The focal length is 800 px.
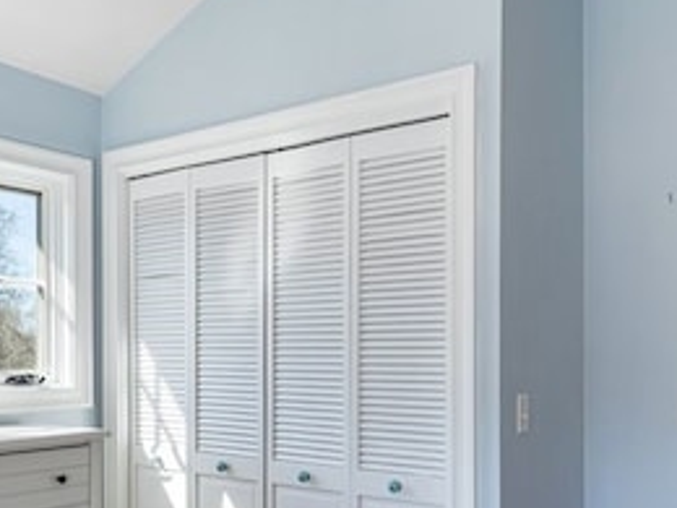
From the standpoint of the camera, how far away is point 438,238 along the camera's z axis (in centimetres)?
239

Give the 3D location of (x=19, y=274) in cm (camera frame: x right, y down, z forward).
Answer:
(-125, 9, 310)

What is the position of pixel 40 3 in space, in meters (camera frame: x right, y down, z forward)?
(-1.03, -0.84, 2.85)

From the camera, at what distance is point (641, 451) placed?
2.60 m

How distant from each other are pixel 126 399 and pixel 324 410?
0.98m

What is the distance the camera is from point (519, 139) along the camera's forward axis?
2.39m

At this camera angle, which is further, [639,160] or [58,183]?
[58,183]

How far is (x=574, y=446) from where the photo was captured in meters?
2.63

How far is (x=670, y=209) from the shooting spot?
2633 mm

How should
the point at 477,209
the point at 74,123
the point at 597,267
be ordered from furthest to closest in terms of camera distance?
the point at 74,123, the point at 597,267, the point at 477,209

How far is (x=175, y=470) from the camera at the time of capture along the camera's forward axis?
2964 mm

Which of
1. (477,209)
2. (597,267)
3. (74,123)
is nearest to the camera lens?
(477,209)

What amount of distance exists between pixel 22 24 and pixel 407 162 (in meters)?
1.47

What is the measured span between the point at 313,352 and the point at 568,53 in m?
1.29

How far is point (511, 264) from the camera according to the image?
2.31 m

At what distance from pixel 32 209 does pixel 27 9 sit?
756 millimetres

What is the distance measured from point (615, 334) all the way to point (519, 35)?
101 centimetres

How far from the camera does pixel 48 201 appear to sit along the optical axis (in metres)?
3.22

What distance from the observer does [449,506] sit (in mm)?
2260

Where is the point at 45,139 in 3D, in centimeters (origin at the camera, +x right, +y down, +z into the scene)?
(-113, -43, 313)

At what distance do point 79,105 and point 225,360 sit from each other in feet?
4.03

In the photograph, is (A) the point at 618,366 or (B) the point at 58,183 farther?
(B) the point at 58,183

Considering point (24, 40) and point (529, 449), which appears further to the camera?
point (24, 40)
